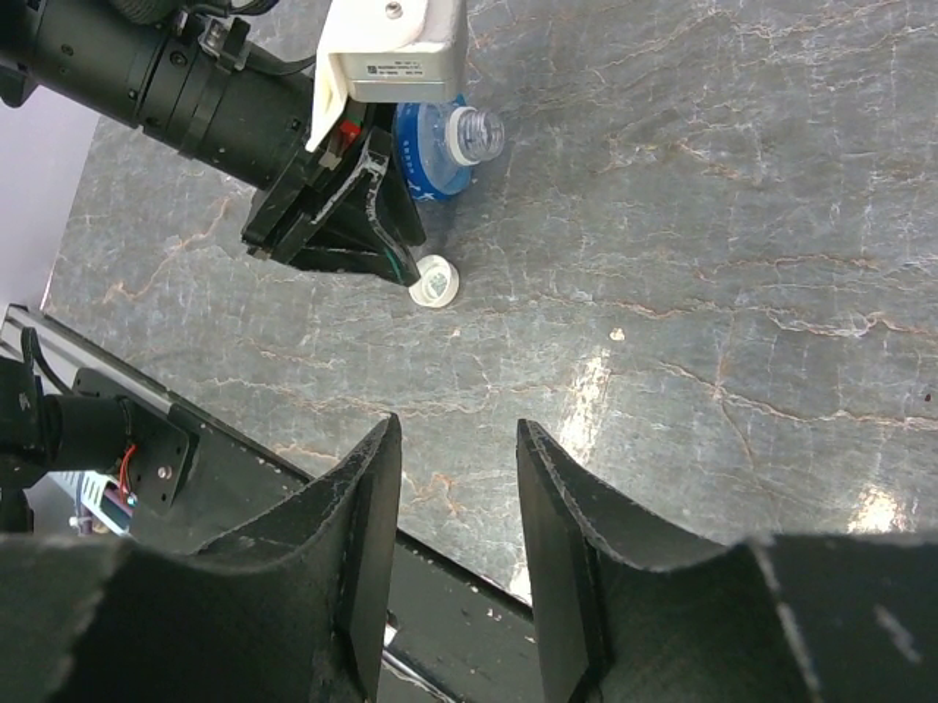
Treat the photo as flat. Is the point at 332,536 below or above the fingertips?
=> below
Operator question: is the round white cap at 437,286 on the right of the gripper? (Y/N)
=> N
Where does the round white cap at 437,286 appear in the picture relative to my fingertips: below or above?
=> above
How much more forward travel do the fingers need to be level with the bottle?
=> 21.7 centimeters
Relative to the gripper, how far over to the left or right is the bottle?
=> 0.8 centimeters left
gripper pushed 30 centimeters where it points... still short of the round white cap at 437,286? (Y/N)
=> N
